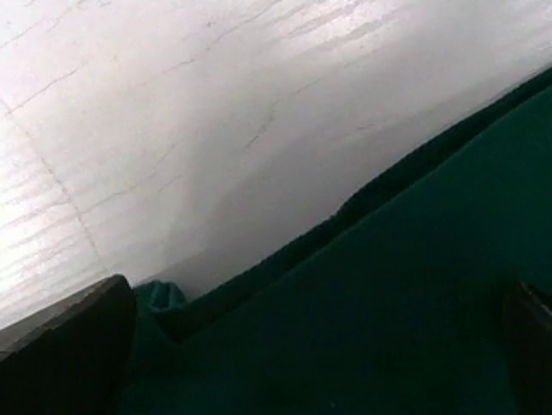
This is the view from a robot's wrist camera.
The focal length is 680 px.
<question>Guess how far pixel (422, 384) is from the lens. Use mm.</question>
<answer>That's 154 millimeters.</answer>
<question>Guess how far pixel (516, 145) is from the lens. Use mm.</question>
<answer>That's 138 millimeters.</answer>
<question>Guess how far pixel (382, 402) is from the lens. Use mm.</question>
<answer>That's 157 millimeters.</answer>
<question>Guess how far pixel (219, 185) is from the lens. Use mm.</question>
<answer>That's 163 millimeters.</answer>
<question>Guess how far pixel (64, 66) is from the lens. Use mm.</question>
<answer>That's 162 millimeters.</answer>
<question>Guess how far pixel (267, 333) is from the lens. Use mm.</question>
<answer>That's 155 millimeters.</answer>
